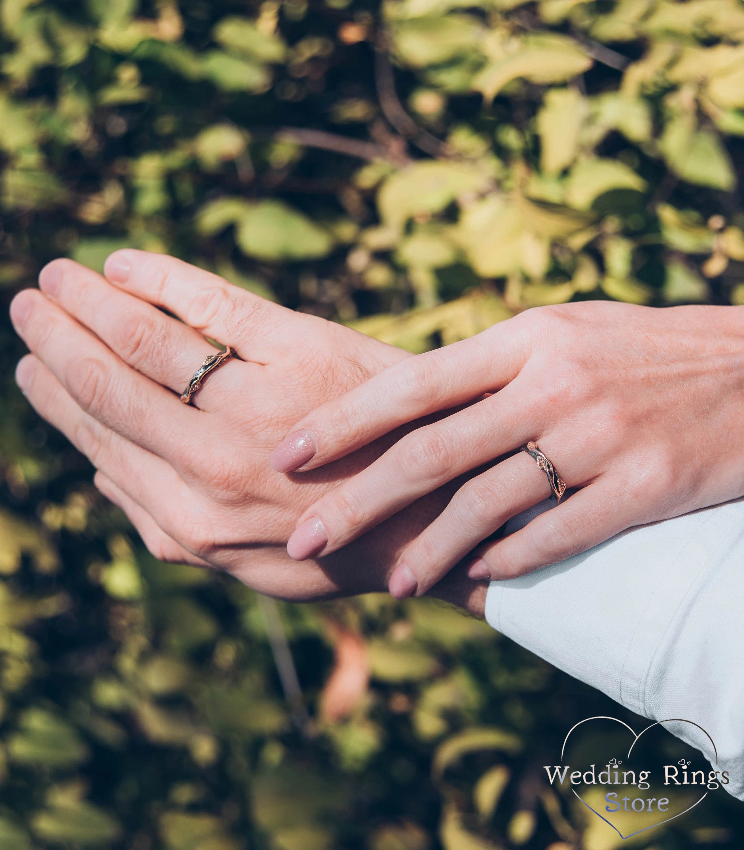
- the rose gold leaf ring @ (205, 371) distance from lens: 23.1 centimeters
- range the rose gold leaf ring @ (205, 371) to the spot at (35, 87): 20.0 centimeters
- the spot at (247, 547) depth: 24.3 centimeters
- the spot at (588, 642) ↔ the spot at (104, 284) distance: 17.8 centimeters
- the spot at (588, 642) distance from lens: 21.8 centimeters
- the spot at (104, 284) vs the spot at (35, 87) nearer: the spot at (104, 284)
